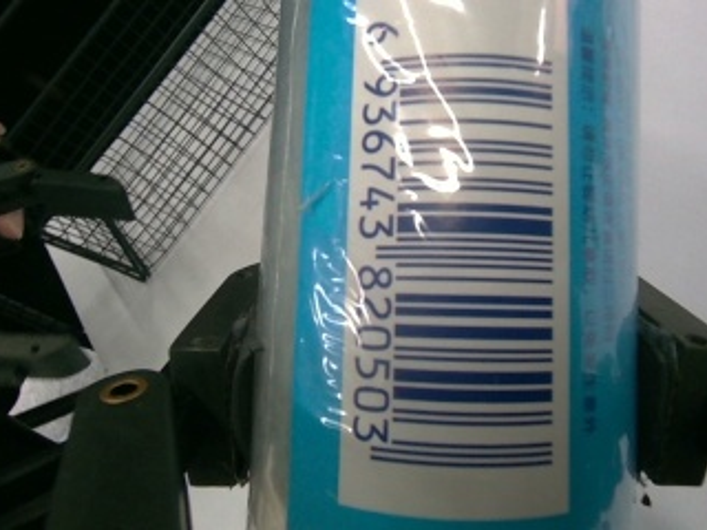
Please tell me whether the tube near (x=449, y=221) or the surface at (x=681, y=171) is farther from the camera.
surface at (x=681, y=171)
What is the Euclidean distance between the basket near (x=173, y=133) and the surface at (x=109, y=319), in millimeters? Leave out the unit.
151
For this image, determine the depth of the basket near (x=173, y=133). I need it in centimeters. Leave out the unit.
39.1
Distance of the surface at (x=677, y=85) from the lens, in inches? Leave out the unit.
7.7
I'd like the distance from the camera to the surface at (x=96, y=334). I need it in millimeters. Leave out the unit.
350
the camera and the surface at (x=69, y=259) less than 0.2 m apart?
No
